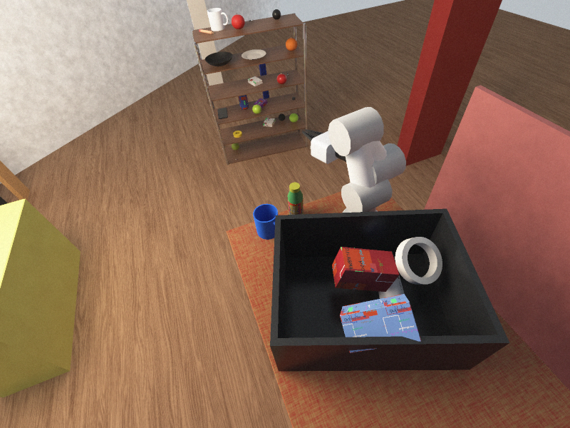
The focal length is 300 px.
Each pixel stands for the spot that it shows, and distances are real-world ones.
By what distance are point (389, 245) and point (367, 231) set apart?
9.3 cm

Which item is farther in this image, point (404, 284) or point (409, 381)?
point (404, 284)

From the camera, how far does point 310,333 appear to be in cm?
68.8

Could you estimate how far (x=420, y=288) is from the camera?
0.741m

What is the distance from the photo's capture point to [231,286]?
172.6 centimetres

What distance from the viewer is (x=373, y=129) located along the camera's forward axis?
26.84 inches

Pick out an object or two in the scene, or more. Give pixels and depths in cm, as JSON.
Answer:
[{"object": "bottle", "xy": [295, 200], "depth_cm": 85.0}, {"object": "mug", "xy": [265, 215], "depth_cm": 90.0}, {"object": "box", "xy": [364, 269], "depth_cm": 62.9}]

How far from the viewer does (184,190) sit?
229.5 cm

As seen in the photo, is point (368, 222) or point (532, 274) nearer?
point (368, 222)

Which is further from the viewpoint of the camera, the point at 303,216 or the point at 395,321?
the point at 303,216

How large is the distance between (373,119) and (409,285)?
16.45 inches

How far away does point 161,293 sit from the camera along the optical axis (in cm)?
172.8

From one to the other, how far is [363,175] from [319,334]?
0.394m

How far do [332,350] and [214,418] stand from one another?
1.089 m

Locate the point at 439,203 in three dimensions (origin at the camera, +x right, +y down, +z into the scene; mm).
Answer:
(633, -42, 1211)

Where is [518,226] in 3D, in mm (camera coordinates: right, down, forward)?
(722, 39, 918)

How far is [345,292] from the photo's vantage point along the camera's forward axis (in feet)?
2.458

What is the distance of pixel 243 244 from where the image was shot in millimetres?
874
